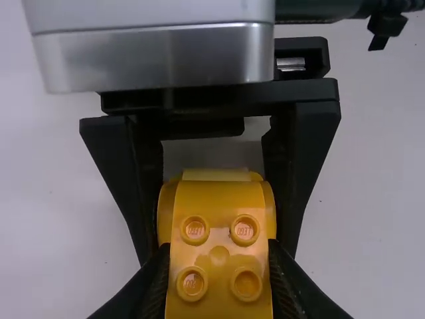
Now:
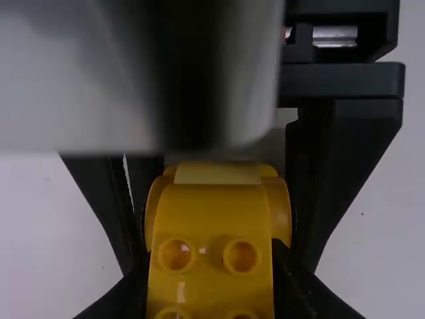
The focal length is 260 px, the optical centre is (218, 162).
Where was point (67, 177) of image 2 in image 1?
[64, 186]
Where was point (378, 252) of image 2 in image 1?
[334, 228]
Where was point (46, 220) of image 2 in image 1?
[45, 225]
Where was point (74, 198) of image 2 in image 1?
[71, 203]
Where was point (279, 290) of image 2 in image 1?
on the gripper
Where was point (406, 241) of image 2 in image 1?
[355, 218]
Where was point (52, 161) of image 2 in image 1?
[50, 173]
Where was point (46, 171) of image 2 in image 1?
[44, 182]
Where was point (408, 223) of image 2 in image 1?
[354, 204]
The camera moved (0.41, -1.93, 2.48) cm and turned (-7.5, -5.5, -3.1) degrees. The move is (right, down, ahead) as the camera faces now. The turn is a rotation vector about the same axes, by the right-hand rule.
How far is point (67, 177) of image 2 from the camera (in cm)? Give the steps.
In image 1: (64, 186)
Lens distortion: small
With the camera's turn undone = (64, 186) rotated by (7.5, 5.5, 3.1) degrees = (96, 144)
Parallax in y = 144 - 177 = -33 px
Pixels from centre = 144 - 162 = -18 px
Depth = (focal length * move down - pixels from centre * move ahead) / parallax = (260 * (-1.93) - (-18) * 2.48) / (-33) = (-501.8 - (-44.64)) / (-33) = -457.16 / (-33) = 13.9 cm
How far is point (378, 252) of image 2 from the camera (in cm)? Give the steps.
In image 1: (334, 228)
Lens distortion: small
With the camera's turn undone = (334, 228) rotated by (7.5, 5.5, 3.1) degrees = (359, 202)
Parallax in y = 202 - 252 = -50 px
Pixels from centre = 202 - 162 = 40 px
Depth = (focal length * move down - pixels from centre * move ahead) / parallax = (260 * (-1.93) - 40 * 2.48) / (-50) = (-501.8 - 99.2) / (-50) = -601 / (-50) = 12.0 cm
